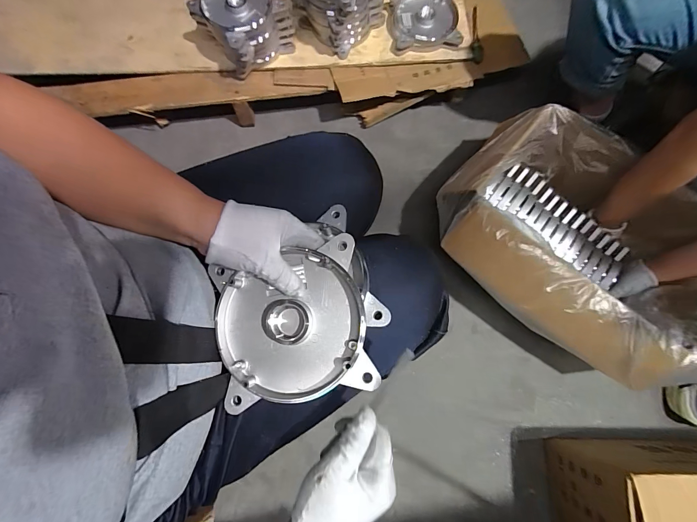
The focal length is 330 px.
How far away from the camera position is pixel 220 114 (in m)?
0.792

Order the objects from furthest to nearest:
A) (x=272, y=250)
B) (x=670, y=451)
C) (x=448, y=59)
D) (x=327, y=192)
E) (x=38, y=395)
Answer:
(x=448, y=59) > (x=670, y=451) > (x=327, y=192) > (x=272, y=250) > (x=38, y=395)

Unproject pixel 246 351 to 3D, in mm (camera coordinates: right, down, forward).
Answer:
(-98, 88, 319)

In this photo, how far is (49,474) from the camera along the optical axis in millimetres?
144

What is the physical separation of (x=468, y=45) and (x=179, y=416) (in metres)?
0.852

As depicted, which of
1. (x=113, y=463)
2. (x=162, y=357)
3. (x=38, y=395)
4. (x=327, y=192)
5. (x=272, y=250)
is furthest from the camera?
(x=327, y=192)

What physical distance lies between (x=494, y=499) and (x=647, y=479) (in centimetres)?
26.4

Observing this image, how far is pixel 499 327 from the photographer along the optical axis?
0.713m

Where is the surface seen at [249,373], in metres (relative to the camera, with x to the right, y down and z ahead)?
(-0.094, 0.107, 0.315)

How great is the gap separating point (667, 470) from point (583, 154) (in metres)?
0.525

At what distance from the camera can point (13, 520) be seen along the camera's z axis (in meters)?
0.131

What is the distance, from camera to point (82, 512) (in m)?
0.154

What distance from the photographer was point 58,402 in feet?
0.512

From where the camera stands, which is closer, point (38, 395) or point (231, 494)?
point (38, 395)

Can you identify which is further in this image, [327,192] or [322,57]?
[322,57]

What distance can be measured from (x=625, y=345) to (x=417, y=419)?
378 mm

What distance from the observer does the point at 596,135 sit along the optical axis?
24.07 inches

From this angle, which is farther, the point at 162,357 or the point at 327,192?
the point at 327,192

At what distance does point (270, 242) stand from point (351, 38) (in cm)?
63.7

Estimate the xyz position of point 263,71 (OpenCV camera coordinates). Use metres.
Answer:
(-0.187, -0.416, 0.734)

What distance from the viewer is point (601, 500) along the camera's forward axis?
1.718ft

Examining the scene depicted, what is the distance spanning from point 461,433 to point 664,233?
0.547m

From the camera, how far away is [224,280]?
1.071ft
